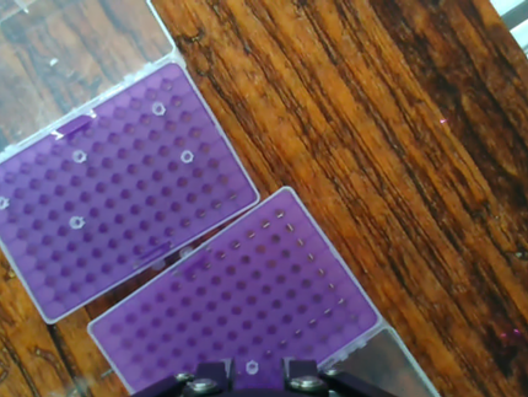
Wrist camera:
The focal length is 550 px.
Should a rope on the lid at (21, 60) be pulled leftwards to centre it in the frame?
no
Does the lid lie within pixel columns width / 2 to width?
no
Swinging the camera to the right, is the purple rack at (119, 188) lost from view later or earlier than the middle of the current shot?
earlier
